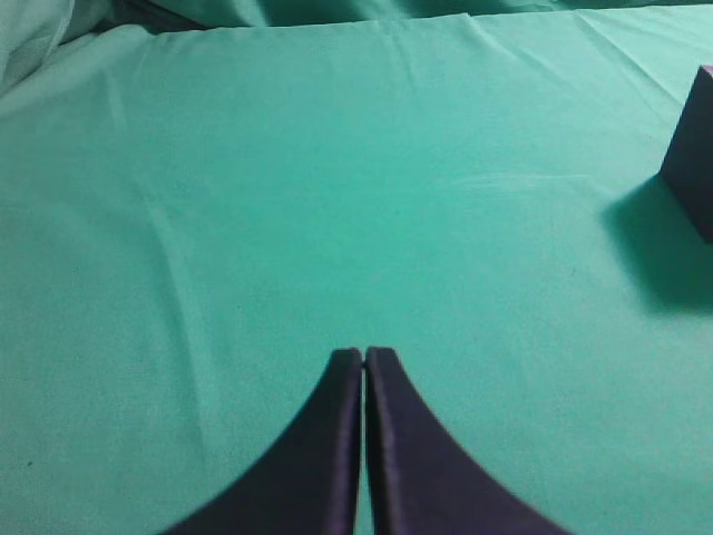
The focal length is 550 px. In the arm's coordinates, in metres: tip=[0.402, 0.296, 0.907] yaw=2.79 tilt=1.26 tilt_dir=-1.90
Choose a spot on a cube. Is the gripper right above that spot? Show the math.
Cube: pixel (693, 156)
Where the gripper would land: below the picture
Error right in the picture ≈ 0.201 m
Error up in the picture ≈ 0.235 m
Picture right, in the arm's axes = (cos(yaw), sin(yaw)) = (cos(2.79), sin(2.79)) = (-0.939, 0.344)
Picture up, in the arm's axes = (-sin(yaw), cos(yaw)) = (-0.344, -0.939)
Move = error right × picture right + error up × picture up = 0.201 × (-0.939, 0.344) + 0.235 × (-0.344, -0.939) = (-0.270, -0.152) m
Goal = tip + move = (0.402, 0.296) + (-0.270, -0.152) = (0.132, 0.144) m
Length of the move = √((-0.270)² + (-0.152)²) = 0.310 m
Lined up (within 0.02 m)? 0.310 ≥ 0.02, so no
